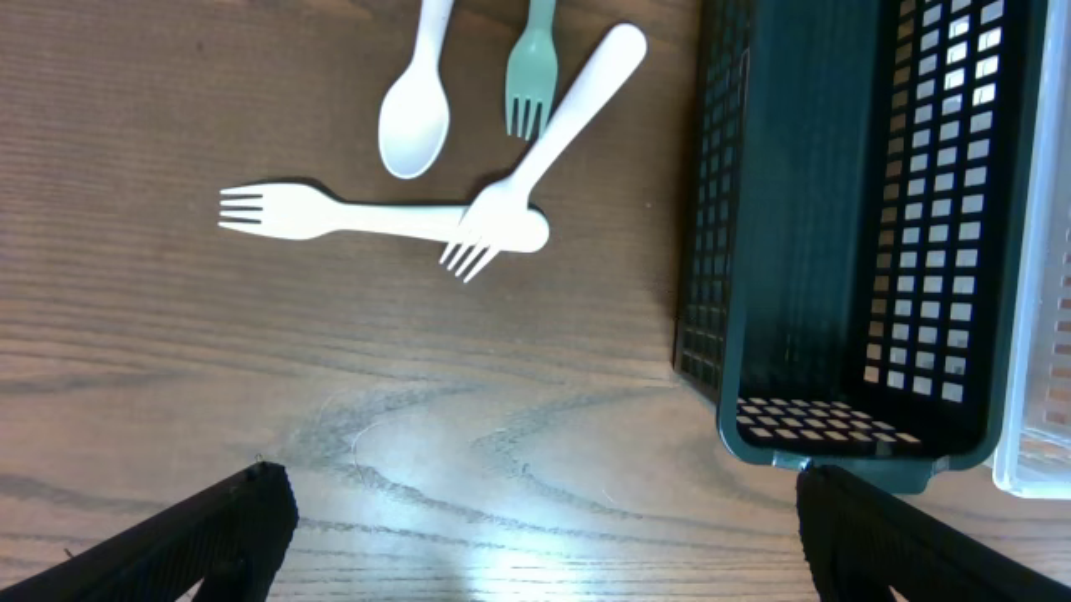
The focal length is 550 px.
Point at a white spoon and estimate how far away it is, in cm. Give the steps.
Pixel: (412, 116)
Edges: (411, 178), (415, 36)
Span in the image = √((415 - 411)² + (178 - 36)²) = 142 px
Actual span ≈ 7.1 cm
Depth = focal length · actual span / span in the image = 550 · 7.1 / 142 = 27.5 cm
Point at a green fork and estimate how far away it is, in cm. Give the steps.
Pixel: (534, 67)
Edges: (506, 70), (558, 70)
Span in the image = 558 - 506 = 52 px
Actual span ≈ 2.6 cm
Depth = focal length · actual span / span in the image = 550 · 2.6 / 52 = 27.5 cm
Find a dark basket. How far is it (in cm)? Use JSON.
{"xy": [854, 417], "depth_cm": 26.8}
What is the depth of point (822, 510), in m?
0.087
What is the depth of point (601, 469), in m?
0.296
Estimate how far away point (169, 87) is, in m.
0.256
